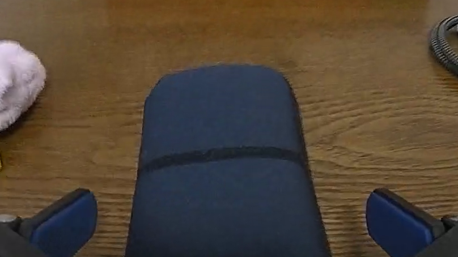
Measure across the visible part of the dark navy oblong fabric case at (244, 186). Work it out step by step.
Physical size ≈ 6.6 cm
Edge pixels: (135, 187), (313, 186)
Size in pixels = √((313 − 135)² + (187 − 186)²) = 178 px
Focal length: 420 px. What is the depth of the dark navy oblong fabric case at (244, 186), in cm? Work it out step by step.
Distance from the camera = focal length × physical size / size in pixels = 420 × 6.6 / 178 = 15.6 cm
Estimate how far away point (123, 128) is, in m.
0.21
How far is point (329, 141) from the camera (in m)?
0.20
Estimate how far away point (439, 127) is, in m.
0.21
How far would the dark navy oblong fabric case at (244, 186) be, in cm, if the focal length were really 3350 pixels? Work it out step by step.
Distance from the camera = focal length × physical size / size in pixels = 3350 × 6.6 / 178 = 124.2 cm
